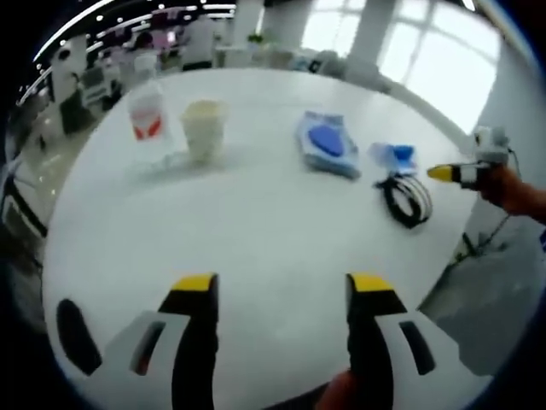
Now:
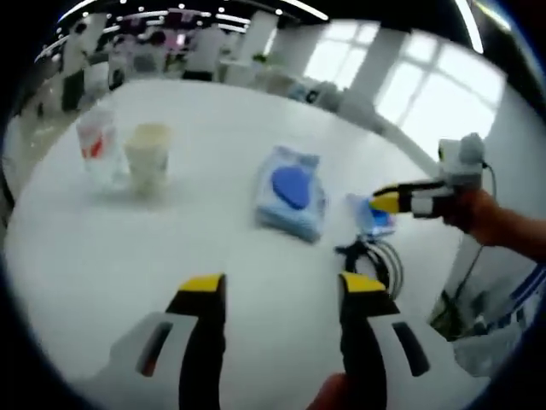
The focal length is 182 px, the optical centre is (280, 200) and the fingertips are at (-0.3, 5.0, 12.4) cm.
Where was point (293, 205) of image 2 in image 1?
[332, 153]
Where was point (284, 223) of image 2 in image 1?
[331, 165]
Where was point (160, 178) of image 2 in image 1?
[217, 147]
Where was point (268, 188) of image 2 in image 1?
[309, 142]
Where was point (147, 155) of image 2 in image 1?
[208, 125]
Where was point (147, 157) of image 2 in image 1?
[208, 127]
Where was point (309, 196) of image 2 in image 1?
[342, 146]
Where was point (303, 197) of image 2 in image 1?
[338, 147]
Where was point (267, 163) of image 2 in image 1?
[301, 124]
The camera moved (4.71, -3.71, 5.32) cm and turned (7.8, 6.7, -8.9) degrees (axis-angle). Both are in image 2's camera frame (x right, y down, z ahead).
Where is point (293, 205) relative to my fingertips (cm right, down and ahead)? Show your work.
Match in image 1: (332, 153)
Lens distortion: too large to triangulate
Depth ~ 28.3 cm
Right of the camera = (x - centre x) * depth / focal length = (293 - 280) * 28.3 / 182 = 2.0 cm
Down from the camera = (y - centre y) * depth / focal length = (205 - 200) * 28.3 / 182 = 0.8 cm
From the fingertips = (right, down, depth) - fingertips = (2.0, 0.8, 28.3) - (-0.3, 5.0, 12.4) = (2.3, -4.2, 15.9) cm
Between the fingers? no
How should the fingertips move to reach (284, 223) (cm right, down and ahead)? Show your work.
Match in image 1: (331, 165)
Lens distortion: too large to triangulate
Depth ~ 24.2 cm
Right of the camera = (x - centre x) * depth / focal length = (284 - 280) * 24.2 / 182 = 0.5 cm
Down from the camera = (y - centre y) * depth / focal length = (223 - 200) * 24.2 / 182 = 3.1 cm
From the fingertips = (right, down, depth) - fingertips = (0.5, 3.1, 24.2) - (-0.3, 5.0, 12.4) = (0.8, -1.9, 11.8) cm
Between the fingers? no
